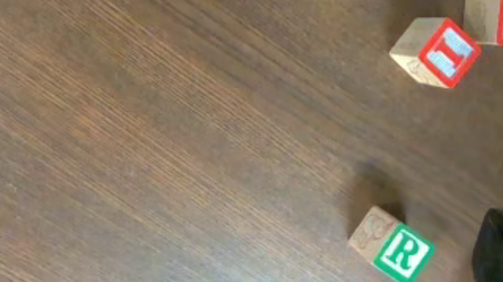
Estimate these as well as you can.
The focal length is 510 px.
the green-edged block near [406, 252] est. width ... 2.8 cm
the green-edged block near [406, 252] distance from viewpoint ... 29.9 cm
